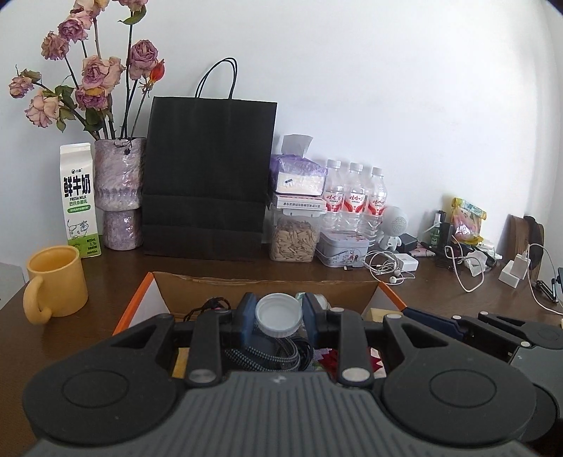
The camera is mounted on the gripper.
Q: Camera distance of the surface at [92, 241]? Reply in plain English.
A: Measured from the camera, the surface at [92, 241] is 446 mm away.
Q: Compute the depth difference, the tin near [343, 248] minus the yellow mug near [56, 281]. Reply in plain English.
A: The depth of the tin near [343, 248] exceeds that of the yellow mug near [56, 281] by 307 mm.
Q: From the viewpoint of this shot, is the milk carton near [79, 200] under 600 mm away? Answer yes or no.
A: Yes
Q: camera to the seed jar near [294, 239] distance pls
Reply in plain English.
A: In camera coordinates, the seed jar near [294, 239] has a depth of 555 mm.
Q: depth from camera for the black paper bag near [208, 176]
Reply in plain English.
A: Along the camera's viewing axis, the black paper bag near [208, 176] is 491 mm out.
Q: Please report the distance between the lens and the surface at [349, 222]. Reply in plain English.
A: The z-distance from the camera to the surface at [349, 222] is 637 mm.
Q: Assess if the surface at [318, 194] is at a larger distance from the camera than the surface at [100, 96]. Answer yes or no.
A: Yes
